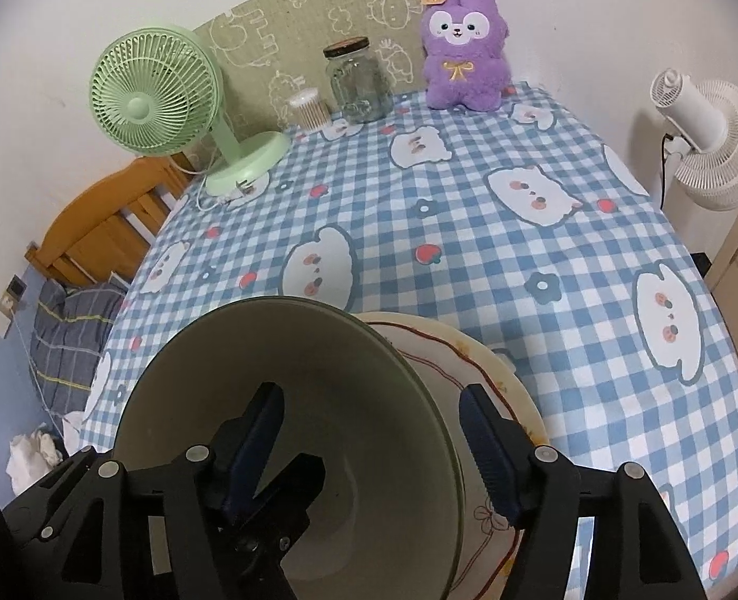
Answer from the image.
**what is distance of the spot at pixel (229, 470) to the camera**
roughly 0.068m

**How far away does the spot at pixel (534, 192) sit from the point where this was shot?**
roughly 0.284m

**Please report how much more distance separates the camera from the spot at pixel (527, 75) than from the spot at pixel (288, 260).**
roughly 0.121m

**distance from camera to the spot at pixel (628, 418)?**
roughly 0.150m

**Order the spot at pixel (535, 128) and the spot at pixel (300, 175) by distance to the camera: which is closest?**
the spot at pixel (535, 128)

